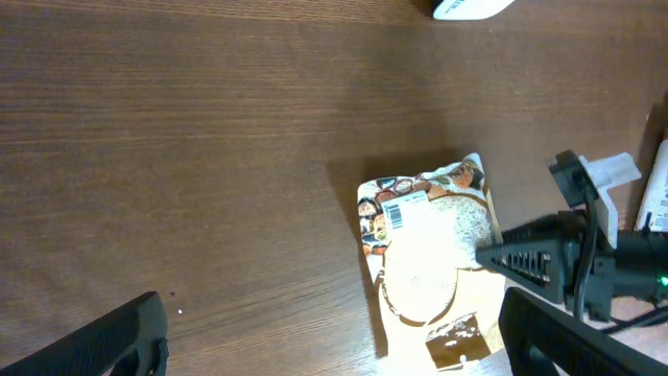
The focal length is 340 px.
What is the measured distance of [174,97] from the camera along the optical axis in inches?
11.01

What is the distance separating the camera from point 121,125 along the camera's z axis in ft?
0.875

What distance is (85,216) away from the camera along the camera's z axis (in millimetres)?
260

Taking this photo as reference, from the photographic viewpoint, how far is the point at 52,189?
0.827 ft

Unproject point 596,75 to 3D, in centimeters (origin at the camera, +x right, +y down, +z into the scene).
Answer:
(35.7, -15.4, 45.9)

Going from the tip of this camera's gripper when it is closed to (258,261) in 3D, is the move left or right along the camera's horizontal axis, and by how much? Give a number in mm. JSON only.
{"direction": "left", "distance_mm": 69}

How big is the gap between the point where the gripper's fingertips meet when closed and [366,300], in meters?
0.266

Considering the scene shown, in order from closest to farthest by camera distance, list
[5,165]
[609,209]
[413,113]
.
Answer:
[5,165]
[609,209]
[413,113]

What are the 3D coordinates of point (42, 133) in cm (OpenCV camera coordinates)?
(-21.8, -4.1, 24.9)

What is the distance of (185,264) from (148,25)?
198 millimetres

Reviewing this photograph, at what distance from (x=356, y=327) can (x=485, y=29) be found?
0.363 meters

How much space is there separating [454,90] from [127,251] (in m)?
0.356

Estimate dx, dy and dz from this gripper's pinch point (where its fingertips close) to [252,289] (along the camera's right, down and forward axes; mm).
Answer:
(-75, 58, 211)

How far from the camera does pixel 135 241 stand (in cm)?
27.2

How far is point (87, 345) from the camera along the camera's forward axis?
6.6 cm

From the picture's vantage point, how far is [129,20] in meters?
0.267

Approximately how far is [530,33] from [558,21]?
5.5 cm

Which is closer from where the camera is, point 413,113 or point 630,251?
point 630,251

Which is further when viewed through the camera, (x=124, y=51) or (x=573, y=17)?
(x=573, y=17)

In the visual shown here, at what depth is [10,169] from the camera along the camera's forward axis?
0.243 meters

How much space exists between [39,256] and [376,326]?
11.70 inches

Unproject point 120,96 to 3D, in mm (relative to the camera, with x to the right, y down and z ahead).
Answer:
(-170, -73, 266)

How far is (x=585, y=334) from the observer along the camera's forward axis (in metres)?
0.071

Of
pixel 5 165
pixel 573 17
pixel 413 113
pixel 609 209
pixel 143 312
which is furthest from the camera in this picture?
pixel 573 17

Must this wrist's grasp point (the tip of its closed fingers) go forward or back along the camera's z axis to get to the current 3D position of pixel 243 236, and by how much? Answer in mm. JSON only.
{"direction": "forward", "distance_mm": 207}

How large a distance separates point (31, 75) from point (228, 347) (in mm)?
263
